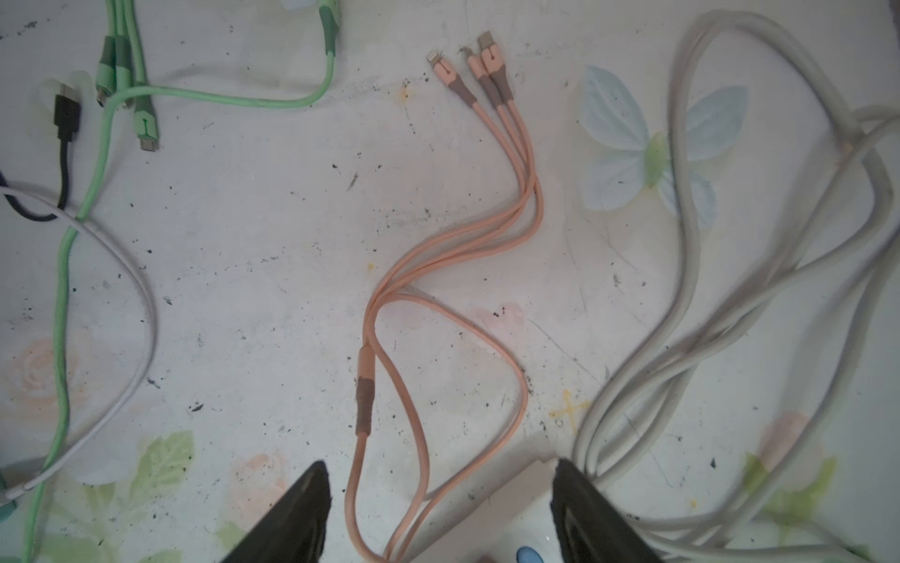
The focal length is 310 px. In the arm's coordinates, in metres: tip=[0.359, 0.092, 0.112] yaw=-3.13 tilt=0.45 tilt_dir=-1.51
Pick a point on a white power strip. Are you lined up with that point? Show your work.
White power strip: at (507, 532)
Spot straight below the gripper: (442, 381)
Error right in the image ≈ 0.035 m
Error up in the image ≈ -0.068 m
Image right, in the arm's axes = (cos(yaw), sin(yaw)) = (cos(-3.13), sin(-3.13)) = (-1.000, -0.012)
Image up, in the arm's axes = (-sin(yaw), cos(yaw)) = (0.012, -1.000)
Move = error right * image right + error up * image up = 0.035 * (-1.000, -0.012) + (-0.068) * (0.012, -1.000) = (-0.036, 0.068) m
Goal = tip + move = (0.359, 0.092) + (-0.036, 0.068) = (0.323, 0.160) m
Length of the move = sqrt((-0.036)^2 + 0.068^2) = 0.077 m
Lined up (within 0.02 m)? 0.077 >= 0.02, so no
